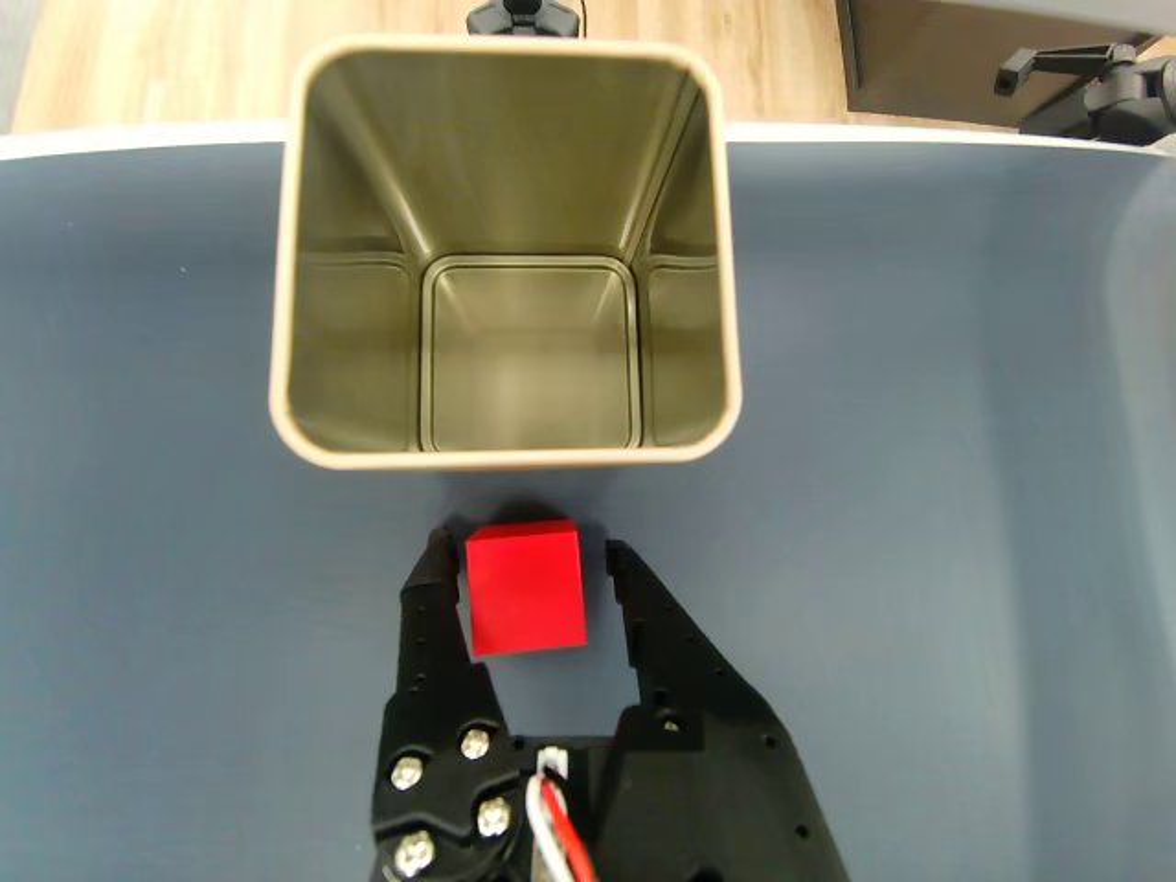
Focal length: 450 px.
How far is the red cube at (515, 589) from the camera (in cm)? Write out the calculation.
True span ~ 3.3 cm
Edge pixels: (467, 592), (583, 585)
Span in pixels = sqrt((583 - 467)**2 + (592 - 585)**2) = 116 px
Depth = focal length * true span / span in pixels = 450 * 3.3 / 116 = 12.8 cm
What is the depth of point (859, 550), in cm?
16.6
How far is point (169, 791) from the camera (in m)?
0.145
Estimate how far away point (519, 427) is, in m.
0.163
